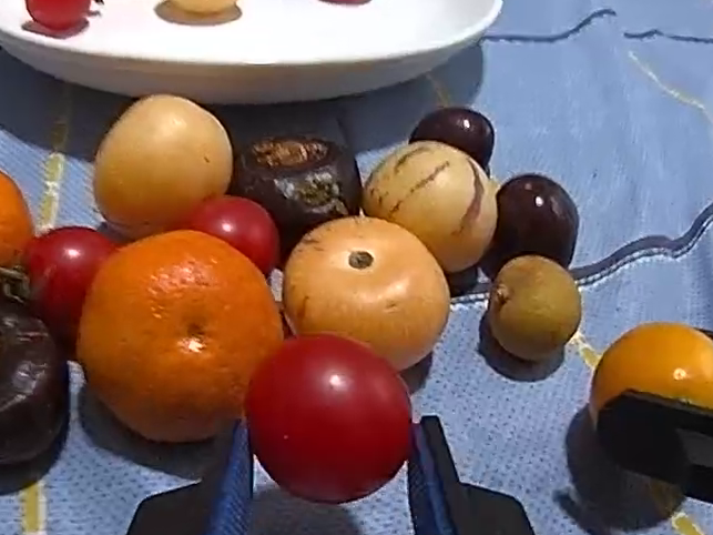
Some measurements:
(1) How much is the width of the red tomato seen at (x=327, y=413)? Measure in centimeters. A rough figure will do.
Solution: around 3 centimeters
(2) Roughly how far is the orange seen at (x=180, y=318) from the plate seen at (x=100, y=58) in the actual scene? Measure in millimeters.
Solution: around 115 millimeters
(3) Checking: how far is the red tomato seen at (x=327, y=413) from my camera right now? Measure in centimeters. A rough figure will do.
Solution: around 11 centimeters
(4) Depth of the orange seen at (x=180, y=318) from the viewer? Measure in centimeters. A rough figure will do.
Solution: around 14 centimeters
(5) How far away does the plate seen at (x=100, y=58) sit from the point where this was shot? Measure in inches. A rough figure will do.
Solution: around 8 inches
